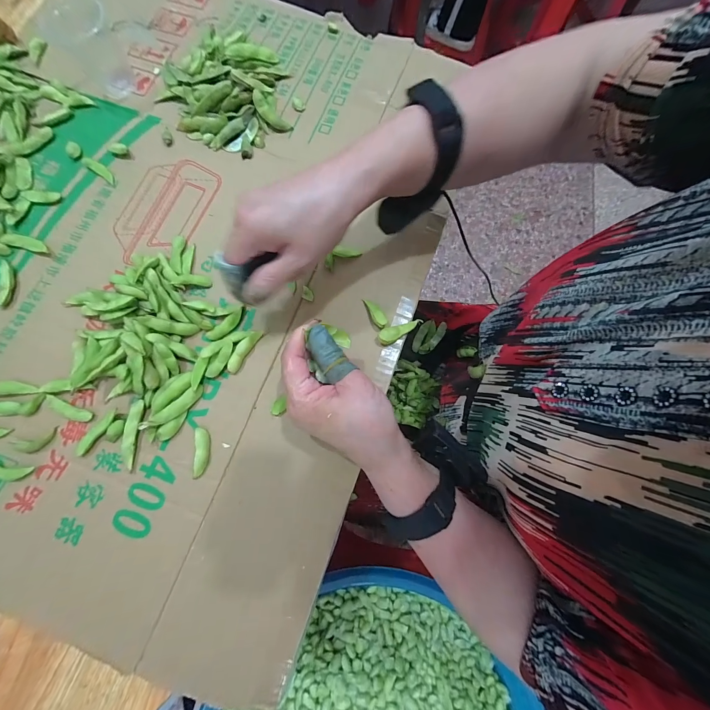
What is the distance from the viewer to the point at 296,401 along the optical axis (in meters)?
0.231

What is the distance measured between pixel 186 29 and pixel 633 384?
2.064 feet

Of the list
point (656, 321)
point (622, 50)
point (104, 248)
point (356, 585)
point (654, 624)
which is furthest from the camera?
point (356, 585)

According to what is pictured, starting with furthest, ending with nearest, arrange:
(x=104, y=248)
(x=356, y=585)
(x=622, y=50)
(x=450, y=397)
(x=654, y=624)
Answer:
(x=450, y=397) > (x=356, y=585) > (x=104, y=248) > (x=622, y=50) > (x=654, y=624)

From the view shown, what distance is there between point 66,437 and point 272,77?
1.498 feet

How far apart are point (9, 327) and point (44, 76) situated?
0.323 m

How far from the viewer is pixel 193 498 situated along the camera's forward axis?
0.277 metres

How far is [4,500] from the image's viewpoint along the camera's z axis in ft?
0.883

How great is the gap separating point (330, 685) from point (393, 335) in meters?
0.382

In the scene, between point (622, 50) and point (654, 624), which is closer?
point (654, 624)

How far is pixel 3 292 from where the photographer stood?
30.5cm

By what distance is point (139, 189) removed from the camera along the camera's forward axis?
1.150ft

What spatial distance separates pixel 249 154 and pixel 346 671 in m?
0.591

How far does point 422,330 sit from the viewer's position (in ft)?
1.707

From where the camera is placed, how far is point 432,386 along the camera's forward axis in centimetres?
52.2

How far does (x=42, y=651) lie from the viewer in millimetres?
249

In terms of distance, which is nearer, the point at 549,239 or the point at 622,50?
the point at 622,50

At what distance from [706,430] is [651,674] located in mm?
134

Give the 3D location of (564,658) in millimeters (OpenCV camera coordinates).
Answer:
(140, 203, 205)

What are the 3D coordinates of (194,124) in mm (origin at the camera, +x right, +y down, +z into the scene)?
(-187, -268, 357)

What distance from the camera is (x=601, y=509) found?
7.43 inches

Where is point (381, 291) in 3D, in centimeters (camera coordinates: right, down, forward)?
(2.9, -6.9, 33.1)

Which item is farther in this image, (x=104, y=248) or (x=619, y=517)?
(x=104, y=248)
